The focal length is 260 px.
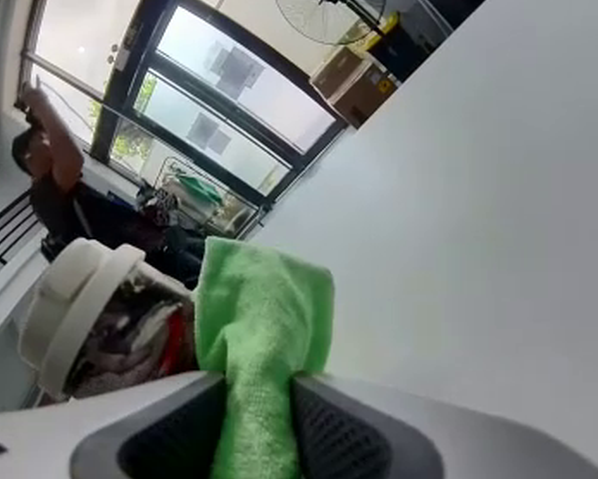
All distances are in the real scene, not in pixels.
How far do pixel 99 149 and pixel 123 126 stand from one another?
0.606 meters

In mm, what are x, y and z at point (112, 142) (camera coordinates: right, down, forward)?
(-2614, -1430, 3019)

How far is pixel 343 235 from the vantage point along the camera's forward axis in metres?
0.331

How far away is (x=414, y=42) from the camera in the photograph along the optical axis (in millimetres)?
1843

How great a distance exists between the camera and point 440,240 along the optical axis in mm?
210

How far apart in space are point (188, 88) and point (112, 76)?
1.042 meters

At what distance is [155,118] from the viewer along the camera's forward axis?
2.858 m

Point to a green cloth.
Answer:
[261, 391]

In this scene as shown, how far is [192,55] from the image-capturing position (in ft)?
7.999

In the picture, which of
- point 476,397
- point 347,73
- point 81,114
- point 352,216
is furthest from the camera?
point 81,114

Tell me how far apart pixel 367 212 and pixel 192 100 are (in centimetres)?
321.6

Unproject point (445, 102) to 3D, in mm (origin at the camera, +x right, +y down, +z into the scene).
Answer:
(186, -168, 289)

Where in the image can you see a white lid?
(95, 311)

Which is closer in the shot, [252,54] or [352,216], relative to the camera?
[352,216]

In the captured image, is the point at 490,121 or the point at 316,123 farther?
the point at 316,123

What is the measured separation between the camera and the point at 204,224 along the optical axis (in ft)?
10.948

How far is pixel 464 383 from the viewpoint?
0.137 meters

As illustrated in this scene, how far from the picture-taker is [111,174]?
10.513ft

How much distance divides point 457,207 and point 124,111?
3.835 meters
